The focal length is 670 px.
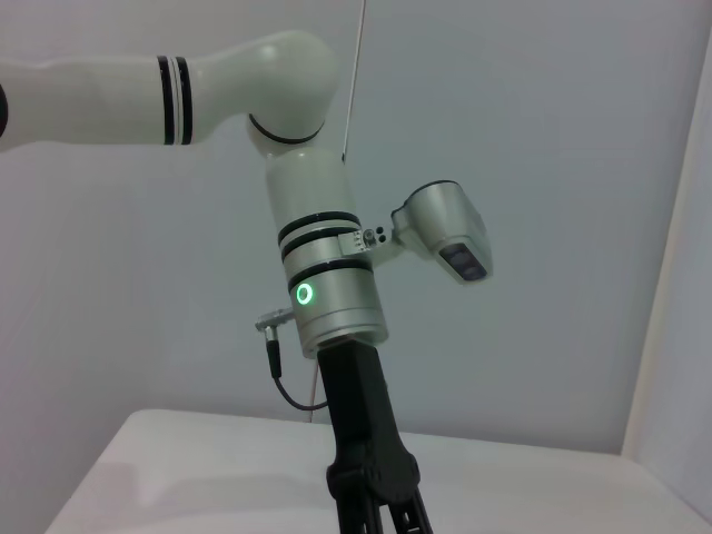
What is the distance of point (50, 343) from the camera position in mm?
756

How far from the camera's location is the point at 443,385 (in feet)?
2.637

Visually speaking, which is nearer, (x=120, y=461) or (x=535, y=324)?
(x=120, y=461)

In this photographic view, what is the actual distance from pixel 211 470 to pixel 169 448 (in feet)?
0.196

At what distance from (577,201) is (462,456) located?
1.046 ft

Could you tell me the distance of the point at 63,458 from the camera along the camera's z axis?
30.66 inches

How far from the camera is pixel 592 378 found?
81.6cm

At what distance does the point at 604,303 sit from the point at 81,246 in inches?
23.62

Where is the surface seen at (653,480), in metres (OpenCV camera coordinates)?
(0.321, 0.234, 0.752)

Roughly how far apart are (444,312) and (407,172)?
0.551ft

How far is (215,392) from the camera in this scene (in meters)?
0.784

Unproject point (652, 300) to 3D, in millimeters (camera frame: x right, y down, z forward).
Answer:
(343, 38, 806)

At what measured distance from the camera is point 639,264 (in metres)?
0.799

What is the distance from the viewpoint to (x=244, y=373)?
783 mm

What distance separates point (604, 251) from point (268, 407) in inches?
17.08

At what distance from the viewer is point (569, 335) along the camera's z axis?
0.805m

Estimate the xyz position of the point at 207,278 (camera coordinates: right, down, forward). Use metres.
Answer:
(-0.176, 0.011, 0.761)

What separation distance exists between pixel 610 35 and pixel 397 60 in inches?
9.39

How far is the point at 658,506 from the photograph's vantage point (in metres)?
0.691
